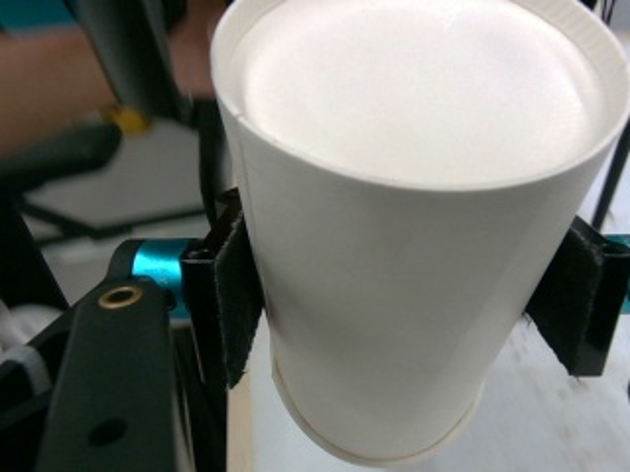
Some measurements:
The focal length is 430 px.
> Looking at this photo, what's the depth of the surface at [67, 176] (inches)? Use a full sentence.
The distance from the camera to the surface at [67, 176] is 15.2 inches.
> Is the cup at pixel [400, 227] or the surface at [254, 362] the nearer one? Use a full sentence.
The cup at pixel [400, 227] and the surface at [254, 362] differ in depth, and the closer of them is the cup at pixel [400, 227].
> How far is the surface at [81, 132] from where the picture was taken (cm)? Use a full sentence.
The estimated depth of the surface at [81, 132] from the camera is 40.0 centimetres.
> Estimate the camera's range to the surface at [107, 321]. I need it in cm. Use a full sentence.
The estimated depth of the surface at [107, 321] from the camera is 7.1 centimetres.
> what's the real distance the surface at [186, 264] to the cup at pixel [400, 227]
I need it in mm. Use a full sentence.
Measured in 3D, the distance from the surface at [186, 264] to the cup at pixel [400, 227] is 44 millimetres.
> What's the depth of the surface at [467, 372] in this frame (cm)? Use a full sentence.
Seen from the camera, the surface at [467, 372] lies at a depth of 9.1 centimetres.
